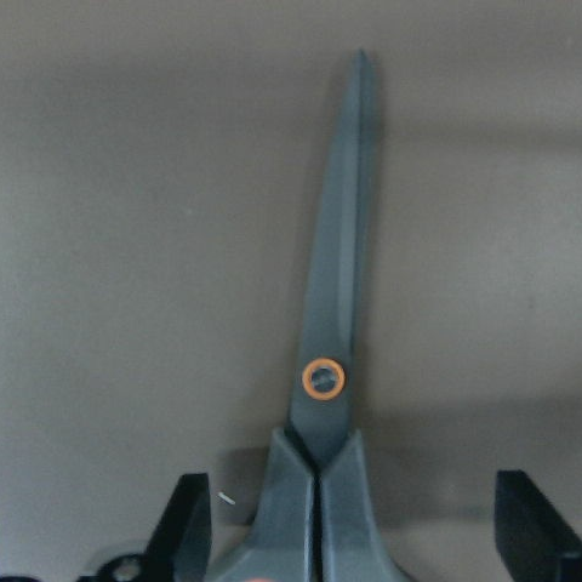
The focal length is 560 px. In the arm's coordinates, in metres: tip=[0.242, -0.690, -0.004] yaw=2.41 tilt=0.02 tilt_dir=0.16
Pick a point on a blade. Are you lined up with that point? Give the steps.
Blade: pixel (320, 423)
Going straight down, the gripper lands at: (349, 494)
Gap right in the image ≈ -0.009 m
Gap up in the image ≈ 0.025 m
Image right, in the arm's axes = (cos(yaw), sin(yaw)) = (cos(2.41), sin(2.41)) = (-0.744, 0.668)
Image up, in the arm's axes = (-sin(yaw), cos(yaw)) = (-0.668, -0.744)
Move = gap right × image right + gap up × image up = -0.009 × (-0.744, 0.668) + 0.025 × (-0.668, -0.744) = (-0.010, -0.025) m
New position = tip + move = (0.242, -0.690) + (-0.010, -0.025) = (0.232, -0.715) m
Distance to move = √((-0.010)² + (-0.025)²) = 0.027 m
Lined up (within 0.02 m)? 0.027 ≥ 0.02, so no
